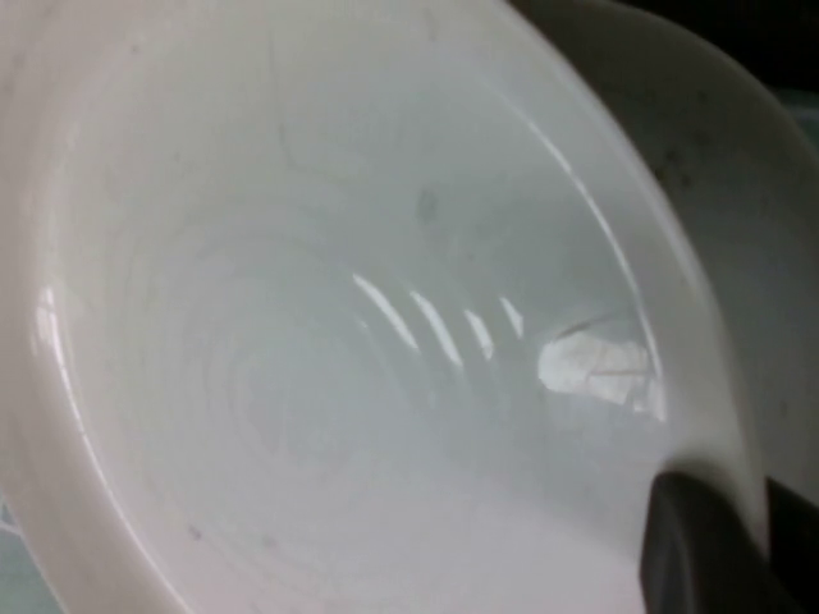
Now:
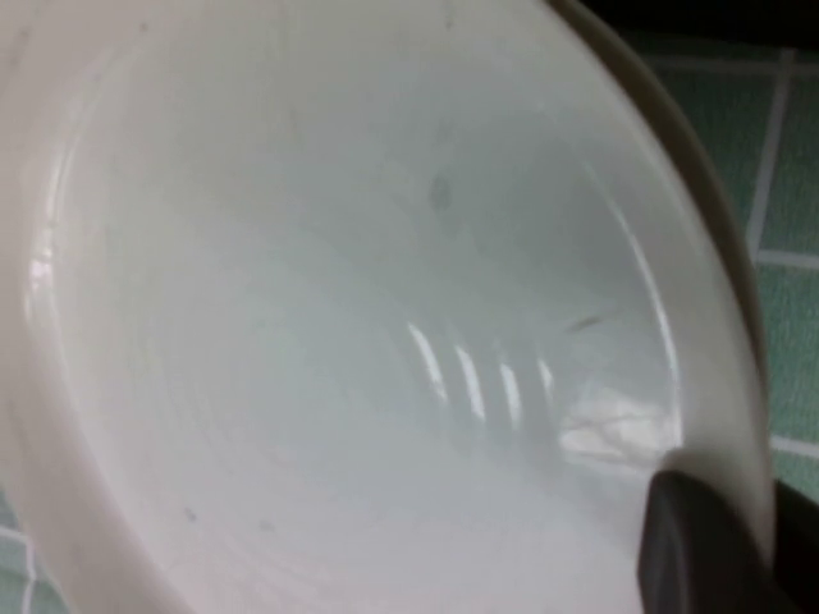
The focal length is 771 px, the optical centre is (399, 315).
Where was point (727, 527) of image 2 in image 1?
on the gripper
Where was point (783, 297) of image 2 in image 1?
out of view
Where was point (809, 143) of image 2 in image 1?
out of view
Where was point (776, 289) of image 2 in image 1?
out of view
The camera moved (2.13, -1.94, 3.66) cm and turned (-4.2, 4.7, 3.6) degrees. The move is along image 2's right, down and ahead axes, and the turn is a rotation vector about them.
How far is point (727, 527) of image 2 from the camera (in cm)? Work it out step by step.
Match in image 1: it moves with the camera, so can't triangulate
Depth ≈ 9.5 cm
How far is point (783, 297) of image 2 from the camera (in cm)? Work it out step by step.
Match in image 1: out of view, so can't triangulate
Depth ≈ 18.6 cm
